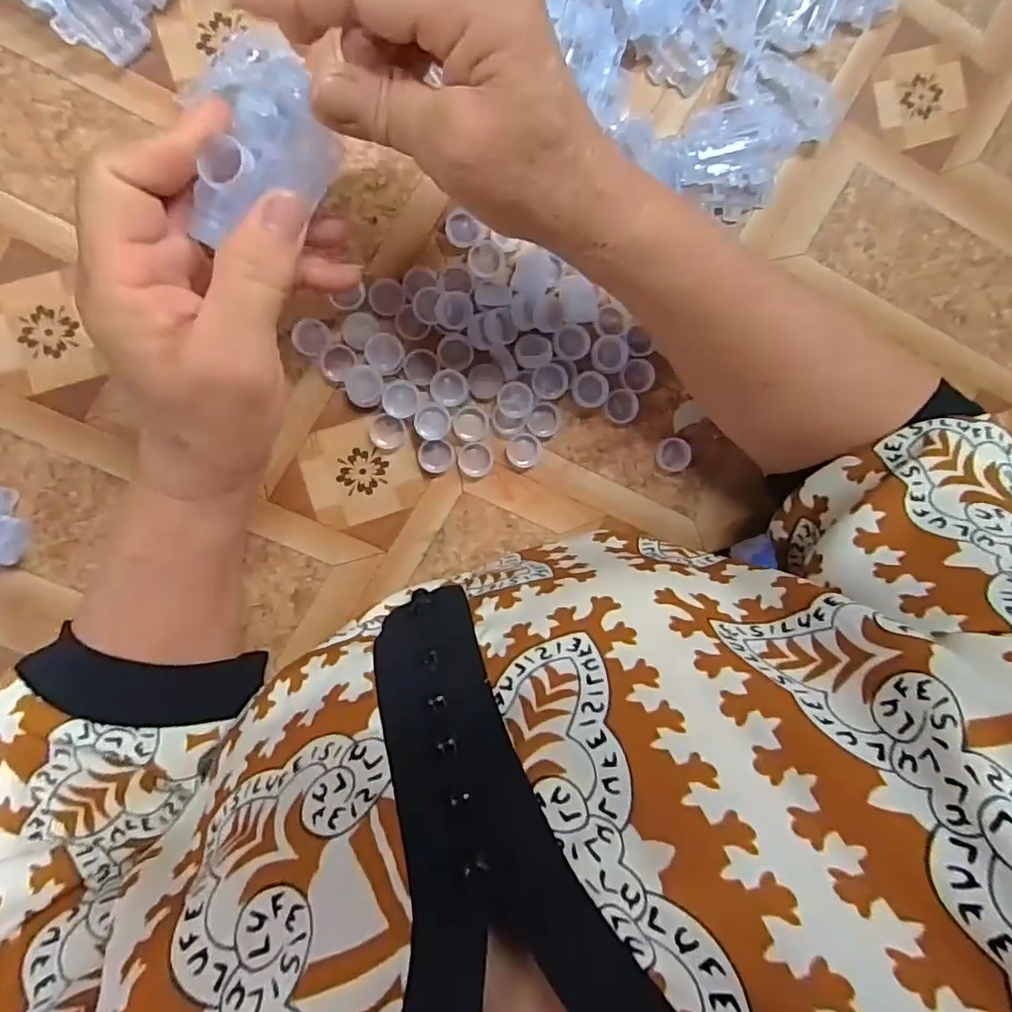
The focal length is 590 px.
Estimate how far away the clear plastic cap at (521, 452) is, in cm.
34.8
